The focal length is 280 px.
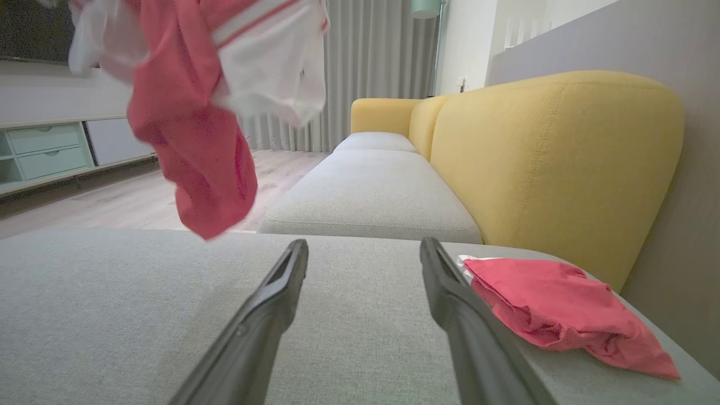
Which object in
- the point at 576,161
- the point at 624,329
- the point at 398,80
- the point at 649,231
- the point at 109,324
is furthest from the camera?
the point at 398,80

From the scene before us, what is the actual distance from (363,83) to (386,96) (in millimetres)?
330

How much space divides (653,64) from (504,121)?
353mm

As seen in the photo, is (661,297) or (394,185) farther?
(394,185)

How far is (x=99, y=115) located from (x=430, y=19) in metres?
3.427

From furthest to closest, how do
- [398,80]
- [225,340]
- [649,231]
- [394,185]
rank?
1. [398,80]
2. [394,185]
3. [649,231]
4. [225,340]

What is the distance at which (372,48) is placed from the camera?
3.247 m

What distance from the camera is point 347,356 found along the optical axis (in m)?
0.246

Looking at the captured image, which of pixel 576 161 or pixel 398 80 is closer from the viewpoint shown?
pixel 576 161

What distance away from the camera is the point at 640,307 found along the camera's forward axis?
58.1cm

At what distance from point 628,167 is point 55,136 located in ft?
8.929

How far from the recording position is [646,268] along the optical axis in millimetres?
572

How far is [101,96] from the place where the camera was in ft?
7.391

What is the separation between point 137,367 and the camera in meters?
0.229

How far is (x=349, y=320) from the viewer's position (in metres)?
0.285

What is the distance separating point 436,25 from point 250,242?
3.686m

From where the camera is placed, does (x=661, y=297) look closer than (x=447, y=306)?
No

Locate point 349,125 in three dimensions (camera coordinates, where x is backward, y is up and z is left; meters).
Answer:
(-3.594, 1.297, 0.141)

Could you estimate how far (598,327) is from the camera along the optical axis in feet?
0.765

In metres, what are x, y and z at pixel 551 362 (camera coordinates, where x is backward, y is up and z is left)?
(-0.249, -0.127, -0.176)

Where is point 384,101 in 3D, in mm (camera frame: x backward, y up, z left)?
(-2697, 1206, -234)

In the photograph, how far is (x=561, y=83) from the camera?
20.42 inches

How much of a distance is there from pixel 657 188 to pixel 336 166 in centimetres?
89.4
